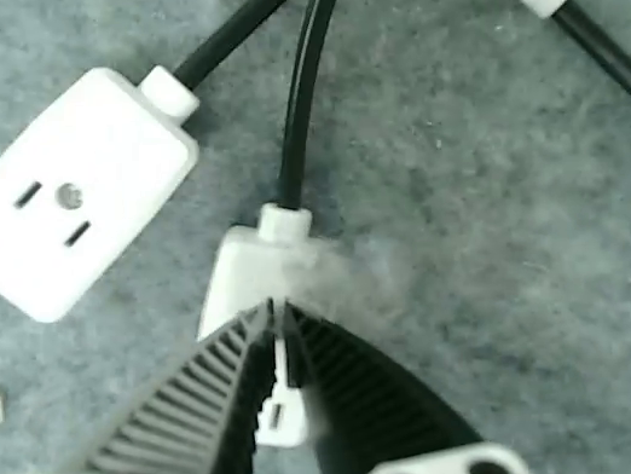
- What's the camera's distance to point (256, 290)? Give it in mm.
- 130 mm
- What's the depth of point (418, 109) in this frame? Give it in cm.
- 12.3 cm
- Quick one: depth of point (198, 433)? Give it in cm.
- 8.6 cm
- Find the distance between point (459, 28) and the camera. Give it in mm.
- 117 mm
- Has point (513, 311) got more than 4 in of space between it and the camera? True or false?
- true
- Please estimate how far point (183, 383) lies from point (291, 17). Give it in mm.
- 77 mm
